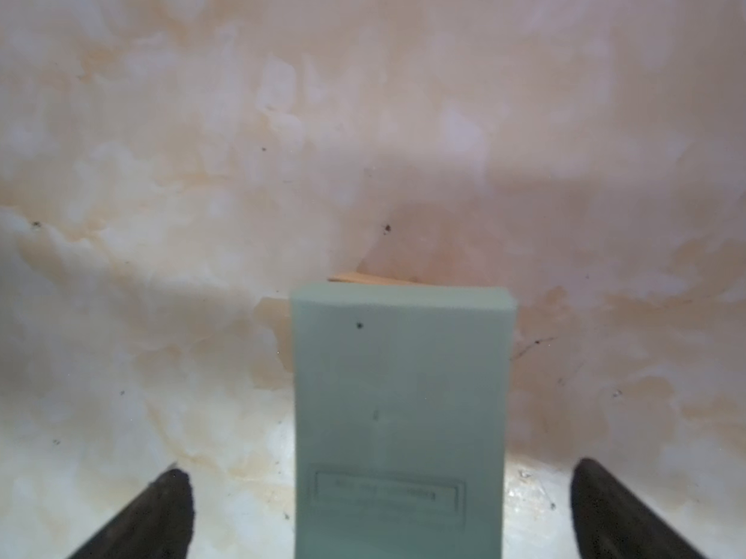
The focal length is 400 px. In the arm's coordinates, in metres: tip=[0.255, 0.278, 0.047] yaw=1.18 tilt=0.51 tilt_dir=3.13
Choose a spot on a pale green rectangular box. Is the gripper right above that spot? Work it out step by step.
Pale green rectangular box: pixel (401, 398)
Going straight down, the gripper lands at: (384, 487)
Offset right in the image ≈ 0.004 m
Offset up in the image ≈ 0.021 m
Image right, in the arm's axes = (cos(yaw), sin(yaw)) = (cos(1.18), sin(1.18)) = (0.381, 0.925)
Image up, in the arm's axes = (-sin(yaw), cos(yaw)) = (-0.925, 0.381)
Move = offset right × image right + offset up × image up = 0.004 × (0.381, 0.925) + 0.021 × (-0.925, 0.381) = (-0.018, 0.012) m
Goal = tip + move = (0.255, 0.278) + (-0.018, 0.012) = (0.237, 0.290) m
Distance to move = √((-0.018)² + 0.012²) = 0.022 m
Lined up (within 0.02 m)? 0.022 ≥ 0.02, so no
